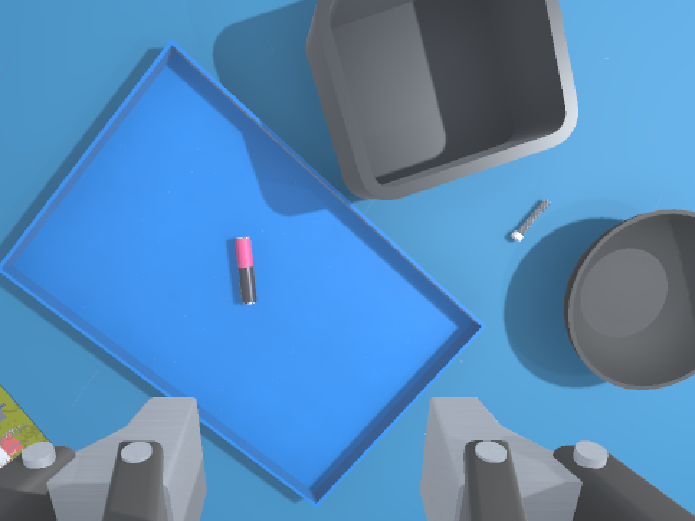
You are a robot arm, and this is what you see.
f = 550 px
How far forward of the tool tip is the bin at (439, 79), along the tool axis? Roughly 12.2 in
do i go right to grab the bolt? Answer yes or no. Yes
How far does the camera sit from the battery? Roughly 14.6 in
